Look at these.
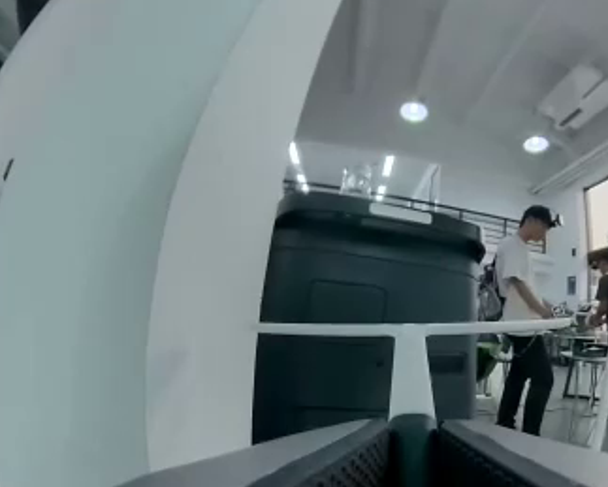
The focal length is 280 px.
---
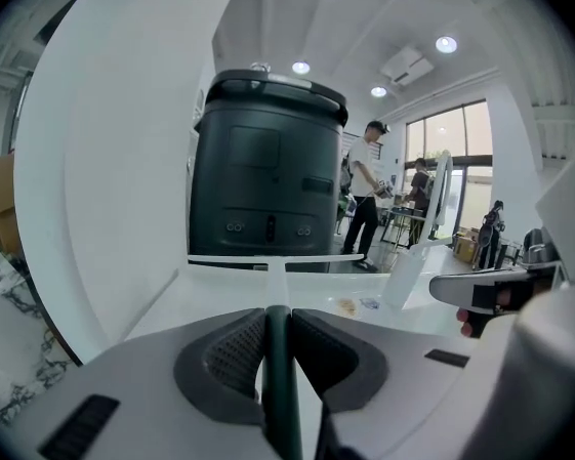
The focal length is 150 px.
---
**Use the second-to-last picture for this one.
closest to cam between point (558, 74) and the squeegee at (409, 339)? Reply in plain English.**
The squeegee at (409, 339) is nearer.

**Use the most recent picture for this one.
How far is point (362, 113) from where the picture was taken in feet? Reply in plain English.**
15.1ft, roughly.

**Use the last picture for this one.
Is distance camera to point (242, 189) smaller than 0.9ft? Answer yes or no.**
no

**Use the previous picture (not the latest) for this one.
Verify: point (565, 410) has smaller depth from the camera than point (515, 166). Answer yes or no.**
yes

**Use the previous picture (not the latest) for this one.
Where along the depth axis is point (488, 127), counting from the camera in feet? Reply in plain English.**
Close to 15.5ft.

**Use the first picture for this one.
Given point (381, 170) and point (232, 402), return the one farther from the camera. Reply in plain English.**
Point (381, 170) is further away.

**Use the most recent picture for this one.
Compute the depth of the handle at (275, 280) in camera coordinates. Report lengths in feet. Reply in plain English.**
0.4ft or so.

